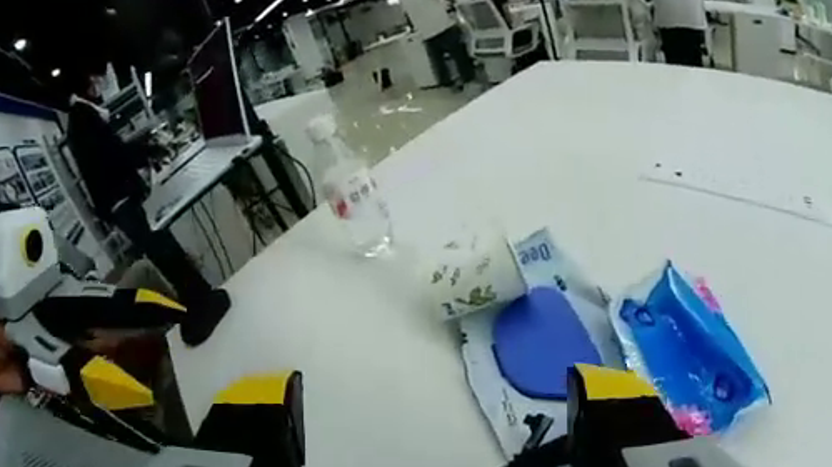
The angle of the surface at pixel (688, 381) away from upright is 81 degrees.
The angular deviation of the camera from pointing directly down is 56 degrees.
